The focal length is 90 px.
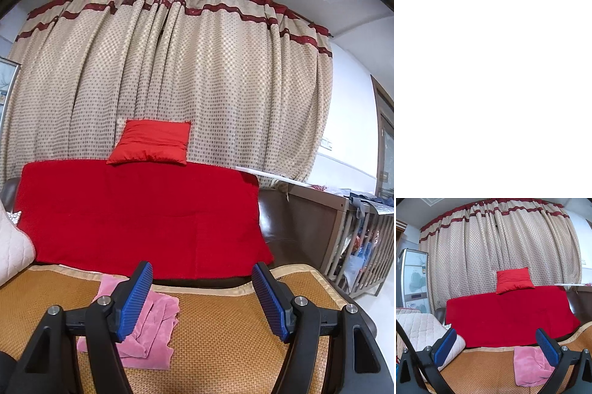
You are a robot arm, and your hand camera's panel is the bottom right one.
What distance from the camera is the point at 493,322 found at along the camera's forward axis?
2.683ft

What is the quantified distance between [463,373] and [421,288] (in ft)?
4.103

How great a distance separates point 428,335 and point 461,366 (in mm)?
436

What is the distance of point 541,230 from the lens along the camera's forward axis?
0.953 metres

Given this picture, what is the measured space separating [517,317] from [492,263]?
2.429ft

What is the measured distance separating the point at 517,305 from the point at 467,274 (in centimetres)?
75.4

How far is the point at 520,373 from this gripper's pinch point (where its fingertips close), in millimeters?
399

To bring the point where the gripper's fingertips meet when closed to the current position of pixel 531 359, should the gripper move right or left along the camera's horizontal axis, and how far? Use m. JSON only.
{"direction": "right", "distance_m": 0.199}

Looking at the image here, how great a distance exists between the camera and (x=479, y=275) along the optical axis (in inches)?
44.96

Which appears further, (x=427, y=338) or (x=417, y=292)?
(x=417, y=292)

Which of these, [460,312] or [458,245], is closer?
[460,312]

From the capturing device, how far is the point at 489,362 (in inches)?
19.29

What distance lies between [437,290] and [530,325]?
130.9cm

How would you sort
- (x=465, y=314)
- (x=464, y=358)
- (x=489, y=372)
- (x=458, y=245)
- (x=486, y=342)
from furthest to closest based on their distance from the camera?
(x=458, y=245) > (x=465, y=314) > (x=486, y=342) > (x=464, y=358) > (x=489, y=372)

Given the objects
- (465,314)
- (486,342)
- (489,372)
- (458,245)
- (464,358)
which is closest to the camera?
(489,372)

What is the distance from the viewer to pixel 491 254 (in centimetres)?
110.9

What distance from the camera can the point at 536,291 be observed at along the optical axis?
2.738 feet

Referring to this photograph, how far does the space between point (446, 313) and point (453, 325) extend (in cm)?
20.4

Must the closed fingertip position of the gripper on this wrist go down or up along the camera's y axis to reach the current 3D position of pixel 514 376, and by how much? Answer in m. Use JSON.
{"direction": "down", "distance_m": 0.380}

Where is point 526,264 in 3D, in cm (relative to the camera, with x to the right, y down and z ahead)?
(41.3, -40.6, 107.8)

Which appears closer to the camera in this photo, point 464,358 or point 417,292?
point 464,358

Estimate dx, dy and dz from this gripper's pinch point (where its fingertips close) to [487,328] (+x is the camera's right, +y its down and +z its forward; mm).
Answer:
(-57, 249, 668)

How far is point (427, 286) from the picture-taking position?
116.6 cm

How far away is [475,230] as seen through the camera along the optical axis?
1078mm

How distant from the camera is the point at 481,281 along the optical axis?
1146 millimetres

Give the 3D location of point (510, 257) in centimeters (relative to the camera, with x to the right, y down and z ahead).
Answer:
(21.7, -50.8, 111.9)

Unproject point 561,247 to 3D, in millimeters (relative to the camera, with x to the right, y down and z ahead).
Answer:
(961, -719, 912)
